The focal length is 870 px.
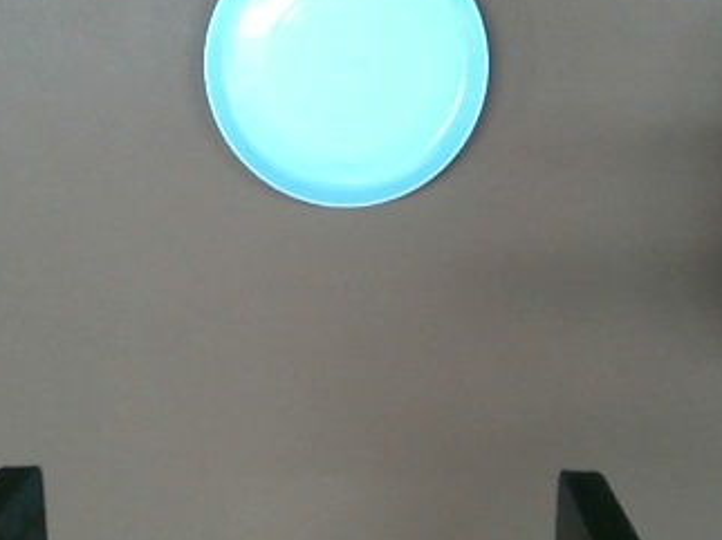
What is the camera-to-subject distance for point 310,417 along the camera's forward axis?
24.99 inches

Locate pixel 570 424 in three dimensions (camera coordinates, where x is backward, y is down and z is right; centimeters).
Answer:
(-62.9, 10.9, 14.9)

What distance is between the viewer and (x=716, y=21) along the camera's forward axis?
0.559 metres

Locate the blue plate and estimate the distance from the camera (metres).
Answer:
[344,61], 0.567 metres

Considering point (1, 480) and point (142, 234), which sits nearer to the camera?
point (1, 480)

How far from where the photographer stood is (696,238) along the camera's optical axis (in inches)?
23.42

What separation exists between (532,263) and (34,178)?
0.350m

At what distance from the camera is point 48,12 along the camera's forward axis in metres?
0.572

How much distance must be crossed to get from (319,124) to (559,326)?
21.8 cm

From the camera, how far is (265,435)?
0.639m

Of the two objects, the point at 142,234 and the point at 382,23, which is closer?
the point at 382,23

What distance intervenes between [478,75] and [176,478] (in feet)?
1.187

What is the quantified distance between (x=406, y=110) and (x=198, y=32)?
15.0 centimetres

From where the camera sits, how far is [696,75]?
0.568 meters

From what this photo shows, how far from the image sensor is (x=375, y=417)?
2.076 feet

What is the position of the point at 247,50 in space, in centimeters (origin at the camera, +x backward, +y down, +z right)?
(-56.4, -14.5, -7.5)

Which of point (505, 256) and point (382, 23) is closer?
point (382, 23)

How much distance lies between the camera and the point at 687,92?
0.571m
